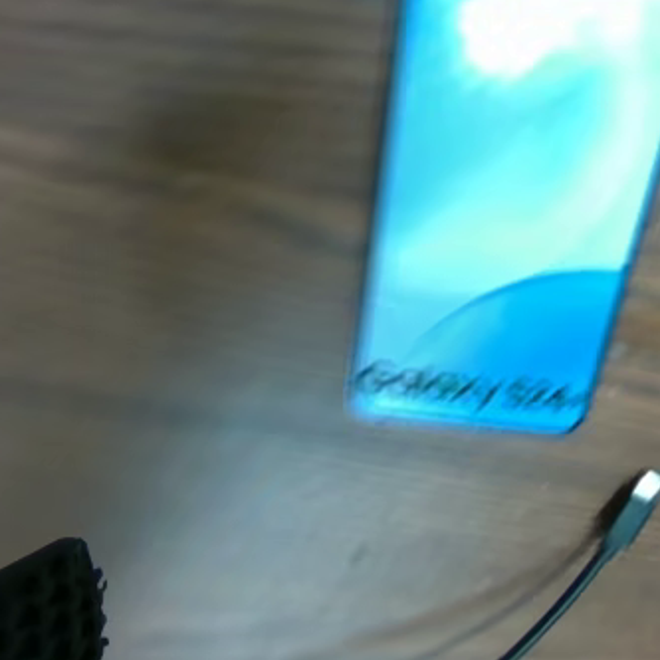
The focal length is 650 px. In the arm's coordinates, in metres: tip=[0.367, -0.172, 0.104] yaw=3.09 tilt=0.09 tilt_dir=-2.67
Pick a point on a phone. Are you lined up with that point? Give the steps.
Phone: at (536, 86)
Spot straight below the gripper: (378, 326)
Error right in the image ≈ 0.040 m
Error up in the image ≈ 0.066 m
Image right, in the arm's axes = (cos(yaw), sin(yaw)) = (cos(3.09), sin(3.09)) = (-0.999, 0.052)
Image up, in the arm's axes = (-sin(yaw), cos(yaw)) = (-0.052, -0.999)
Move = error right * image right + error up * image up = 0.040 * (-0.999, 0.052) + 0.066 * (-0.052, -0.999) = (-0.043, -0.064) m
Goal = tip + move = (0.367, -0.172) + (-0.043, -0.064) = (0.324, -0.236) m
Distance to move = sqrt((-0.043)^2 + (-0.064)^2) = 0.077 m
Lined up (within 0.02 m)? 0.077 >= 0.02, so no
